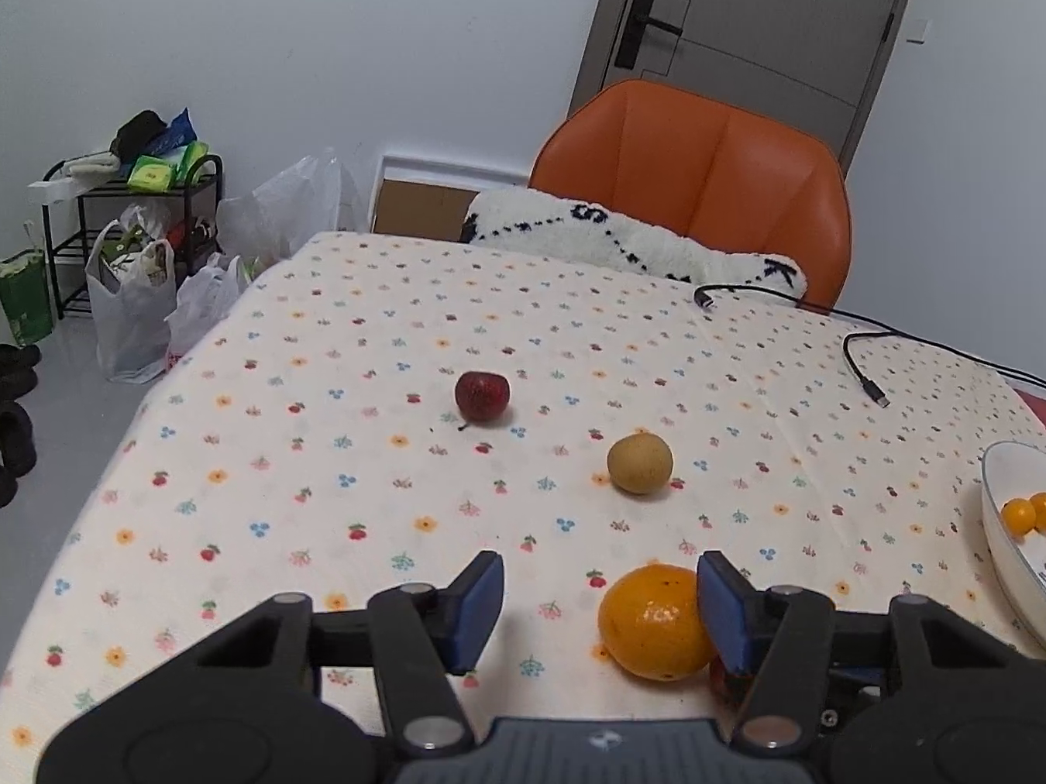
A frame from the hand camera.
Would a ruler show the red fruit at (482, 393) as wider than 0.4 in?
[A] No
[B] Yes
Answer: B
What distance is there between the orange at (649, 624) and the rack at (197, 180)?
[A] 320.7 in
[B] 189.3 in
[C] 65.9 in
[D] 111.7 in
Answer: C
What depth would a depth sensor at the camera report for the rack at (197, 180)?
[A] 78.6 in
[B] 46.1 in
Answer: B
